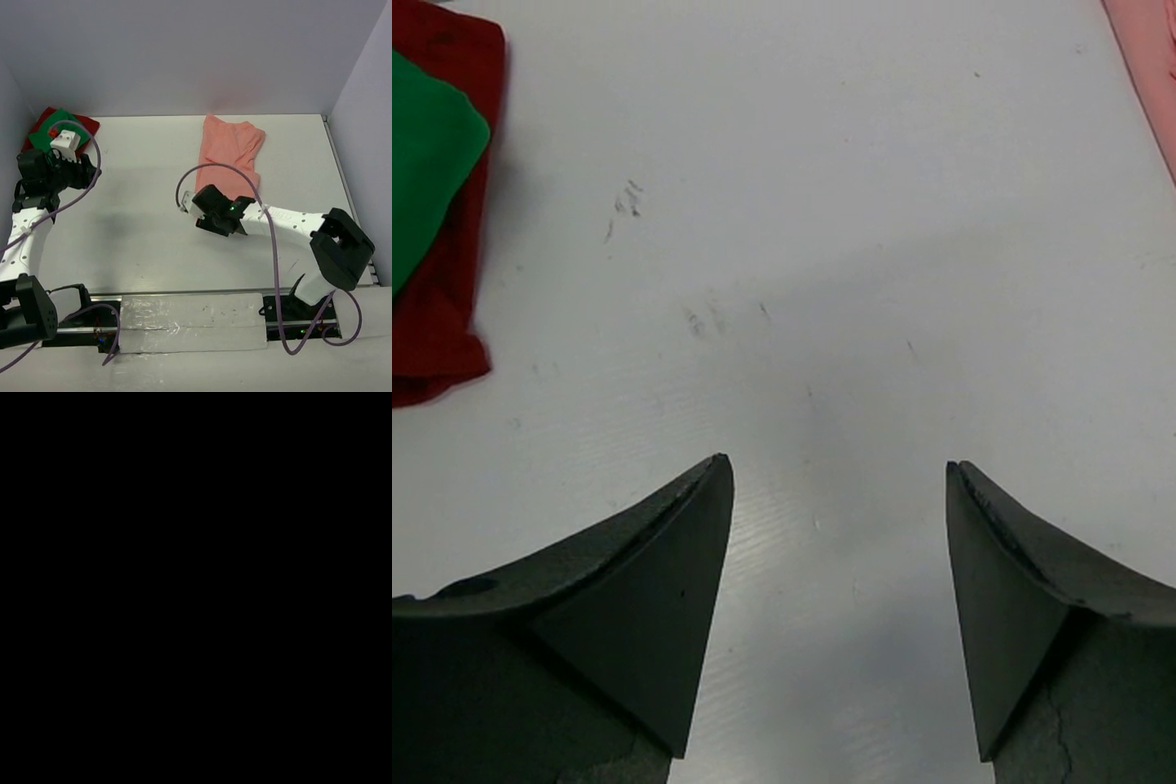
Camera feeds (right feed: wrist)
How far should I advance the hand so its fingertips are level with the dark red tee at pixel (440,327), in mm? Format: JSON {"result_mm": 142}
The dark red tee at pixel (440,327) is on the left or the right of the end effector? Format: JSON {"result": "left"}
